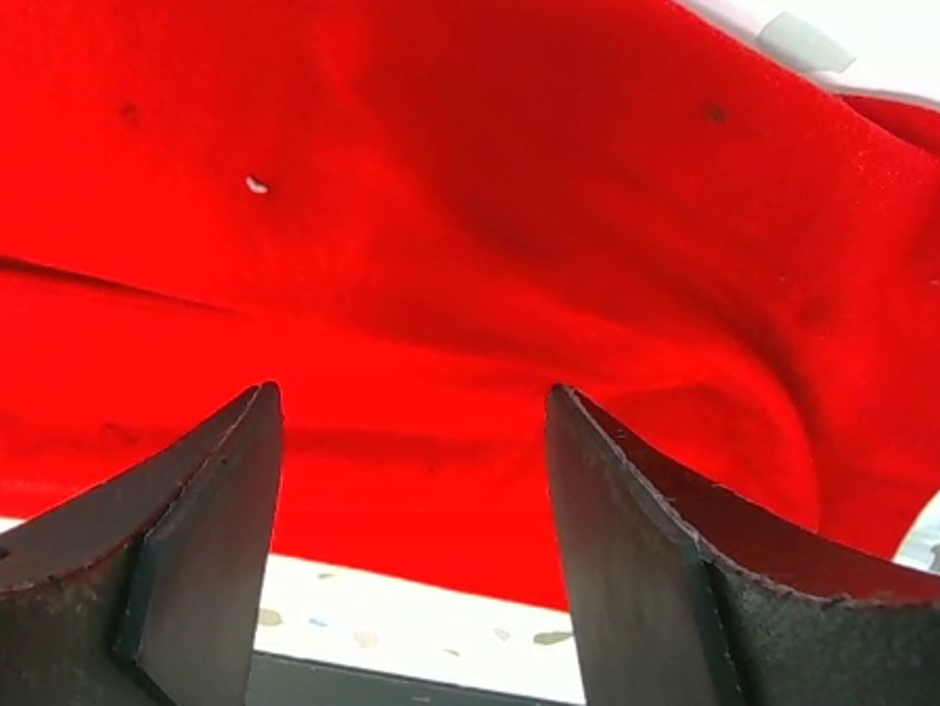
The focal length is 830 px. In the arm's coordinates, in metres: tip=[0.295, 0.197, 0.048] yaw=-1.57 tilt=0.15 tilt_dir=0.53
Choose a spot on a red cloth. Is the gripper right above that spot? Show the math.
Red cloth: at (40, 15)
Spot straight below the gripper: (425, 274)
Offset right in the picture ≈ -0.066 m
Offset up in the picture ≈ 0.056 m
Picture right, in the arm's axes = (cos(yaw), sin(yaw)) = (cos(-1.57), sin(-1.57)) = (0.001, -1.000)
Picture up, in the arm's axes = (-sin(yaw), cos(yaw)) = (1.000, 0.001)
Move = offset right · picture right + offset up · picture up = -0.066 · (0.001, -1.000) + 0.056 · (1.000, 0.001) = (0.056, 0.066) m
Target = tip + move = (0.295, 0.197) + (0.056, 0.066) = (0.351, 0.263) m
Length of the move = √(0.056² + 0.066²) = 0.087 m
Lined up (within 0.02 m)? 0.087 ≥ 0.02, so no
